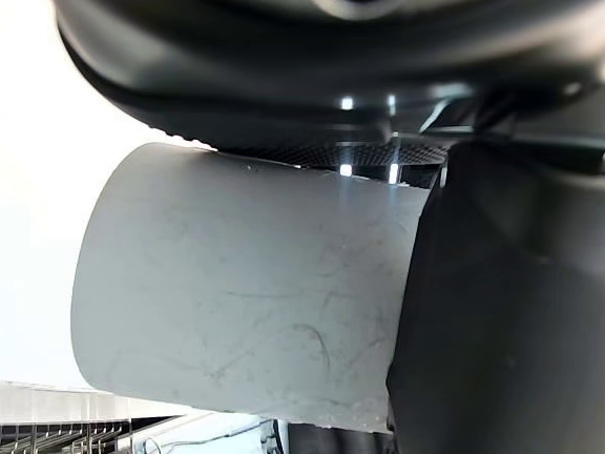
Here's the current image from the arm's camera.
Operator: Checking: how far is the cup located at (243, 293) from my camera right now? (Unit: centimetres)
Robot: 6.8 cm.
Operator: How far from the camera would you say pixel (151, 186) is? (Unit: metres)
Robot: 0.075 m.
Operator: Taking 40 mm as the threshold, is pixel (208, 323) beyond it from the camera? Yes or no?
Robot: Yes.
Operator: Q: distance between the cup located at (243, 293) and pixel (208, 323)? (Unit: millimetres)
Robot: 10 mm.
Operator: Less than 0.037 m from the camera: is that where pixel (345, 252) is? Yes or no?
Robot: No.
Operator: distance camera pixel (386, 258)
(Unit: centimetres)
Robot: 6.9 cm.
